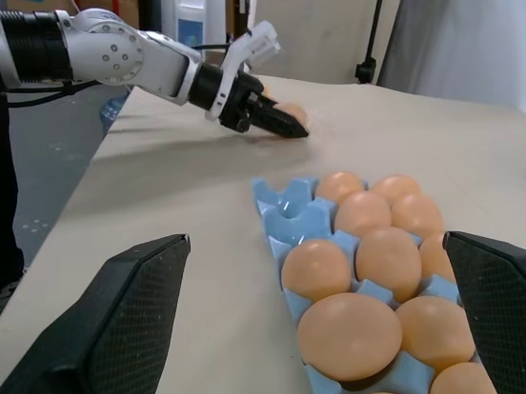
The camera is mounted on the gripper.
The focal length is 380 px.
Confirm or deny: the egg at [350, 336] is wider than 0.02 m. Yes.
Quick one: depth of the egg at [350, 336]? Somewhere near 181 mm.
